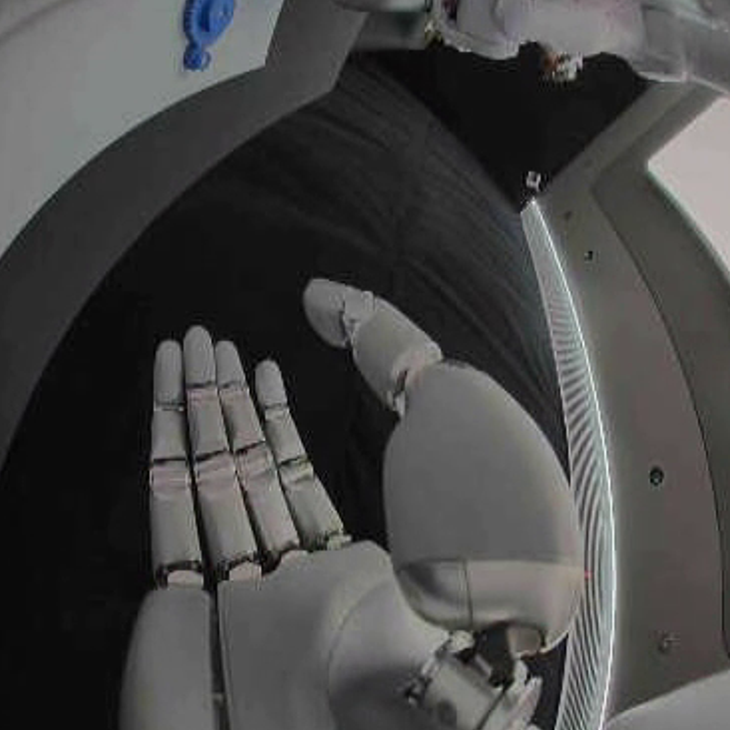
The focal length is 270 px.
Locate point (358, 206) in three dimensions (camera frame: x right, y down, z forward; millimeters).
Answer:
(-26, -551, 1097)

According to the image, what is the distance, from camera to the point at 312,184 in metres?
1.011

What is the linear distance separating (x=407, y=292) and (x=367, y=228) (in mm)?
273

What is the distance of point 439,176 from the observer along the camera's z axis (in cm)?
161.0

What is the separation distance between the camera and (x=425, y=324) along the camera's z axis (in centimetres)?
106.1

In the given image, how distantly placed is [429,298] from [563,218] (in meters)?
1.974

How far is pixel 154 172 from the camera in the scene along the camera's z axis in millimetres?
213

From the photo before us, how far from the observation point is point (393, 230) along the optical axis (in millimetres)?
1163

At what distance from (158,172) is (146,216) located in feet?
0.149

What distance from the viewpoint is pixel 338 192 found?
1068mm

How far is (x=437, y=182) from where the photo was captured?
156.4 cm

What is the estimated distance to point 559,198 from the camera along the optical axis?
2.023m

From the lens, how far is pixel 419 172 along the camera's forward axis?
4.887ft

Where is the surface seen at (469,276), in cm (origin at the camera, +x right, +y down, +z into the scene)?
(56.4, -38.8, 137.1)

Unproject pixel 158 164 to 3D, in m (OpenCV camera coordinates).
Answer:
(-0.221, -0.182, 0.212)

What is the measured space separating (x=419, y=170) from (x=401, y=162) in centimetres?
14.2
